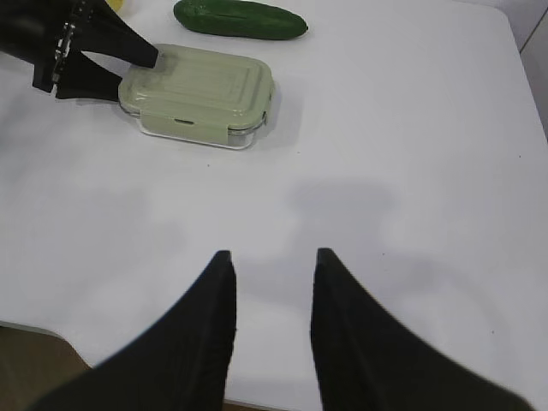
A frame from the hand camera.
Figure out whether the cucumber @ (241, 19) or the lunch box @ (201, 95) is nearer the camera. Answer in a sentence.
Between the lunch box @ (201, 95) and the cucumber @ (241, 19), the one that comes first in depth is the lunch box.
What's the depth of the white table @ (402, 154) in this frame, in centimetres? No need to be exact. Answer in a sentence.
The z-distance from the camera to the white table @ (402, 154) is 46 centimetres.
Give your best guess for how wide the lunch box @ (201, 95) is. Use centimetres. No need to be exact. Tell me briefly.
The lunch box @ (201, 95) is roughly 10 centimetres across.
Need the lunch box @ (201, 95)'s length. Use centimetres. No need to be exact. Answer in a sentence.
The longest visible dimension of the lunch box @ (201, 95) is 15 centimetres.
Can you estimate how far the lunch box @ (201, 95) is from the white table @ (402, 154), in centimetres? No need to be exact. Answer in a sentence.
The actual distance between the white table @ (402, 154) and the lunch box @ (201, 95) is close to 22 centimetres.
